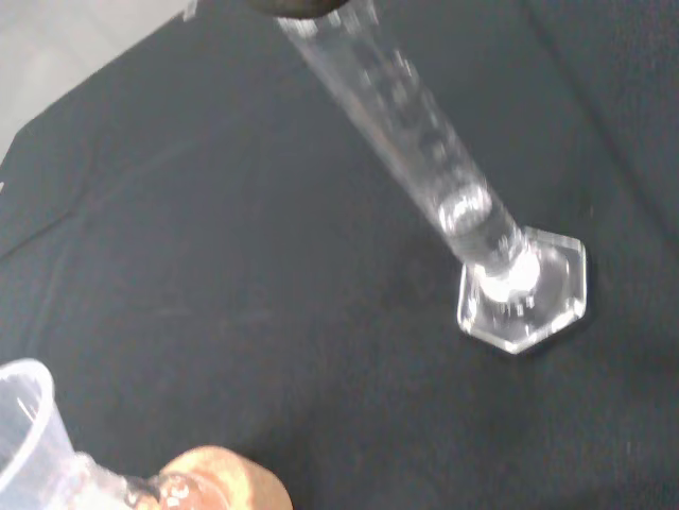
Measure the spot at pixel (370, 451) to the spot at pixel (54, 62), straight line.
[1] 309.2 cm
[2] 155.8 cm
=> [2]
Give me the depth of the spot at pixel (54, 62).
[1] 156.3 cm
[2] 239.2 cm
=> [1]
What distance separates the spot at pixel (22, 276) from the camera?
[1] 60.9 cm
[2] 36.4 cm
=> [1]
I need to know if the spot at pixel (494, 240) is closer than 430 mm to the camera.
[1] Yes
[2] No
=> [1]
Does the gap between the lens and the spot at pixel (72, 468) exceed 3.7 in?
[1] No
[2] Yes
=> [2]
